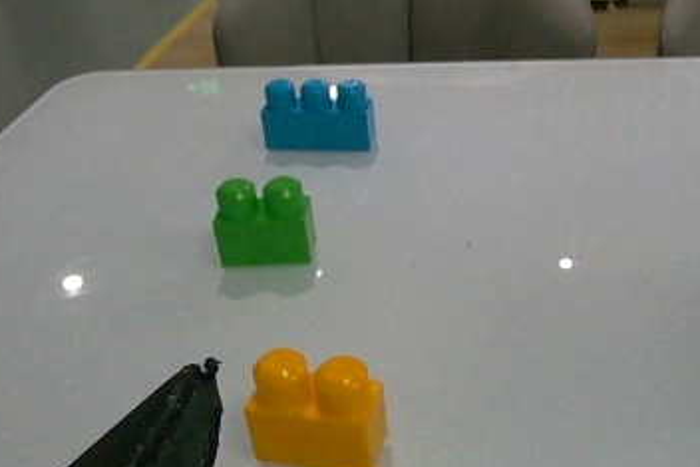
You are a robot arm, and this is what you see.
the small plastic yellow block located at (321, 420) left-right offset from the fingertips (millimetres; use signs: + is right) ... -70
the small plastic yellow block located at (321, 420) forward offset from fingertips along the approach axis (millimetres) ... 199
